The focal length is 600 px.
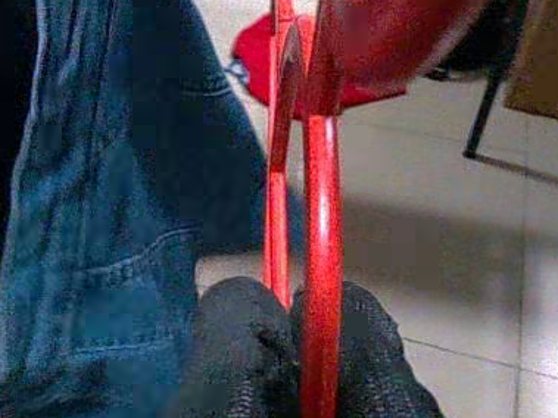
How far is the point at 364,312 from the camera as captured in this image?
0.259 feet

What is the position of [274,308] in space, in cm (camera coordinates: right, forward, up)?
(-0.1, 8.1, -1.4)

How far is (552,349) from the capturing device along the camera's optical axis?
0.925 metres

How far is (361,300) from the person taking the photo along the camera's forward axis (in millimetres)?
84

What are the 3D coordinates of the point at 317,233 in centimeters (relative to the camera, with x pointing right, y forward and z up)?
(0.4, 6.4, -0.3)

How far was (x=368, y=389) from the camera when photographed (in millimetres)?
64

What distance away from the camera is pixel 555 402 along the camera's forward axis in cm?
86.9

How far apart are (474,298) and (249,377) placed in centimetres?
98.8

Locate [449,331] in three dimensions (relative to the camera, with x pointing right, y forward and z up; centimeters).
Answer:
(27.1, 94.2, -19.7)

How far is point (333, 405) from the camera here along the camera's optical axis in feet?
0.203

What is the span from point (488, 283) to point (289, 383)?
39.81 inches

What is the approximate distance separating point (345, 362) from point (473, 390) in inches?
35.23

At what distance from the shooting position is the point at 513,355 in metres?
0.917

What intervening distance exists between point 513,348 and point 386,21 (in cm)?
97.3

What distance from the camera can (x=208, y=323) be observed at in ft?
0.252

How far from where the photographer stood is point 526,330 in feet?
3.109
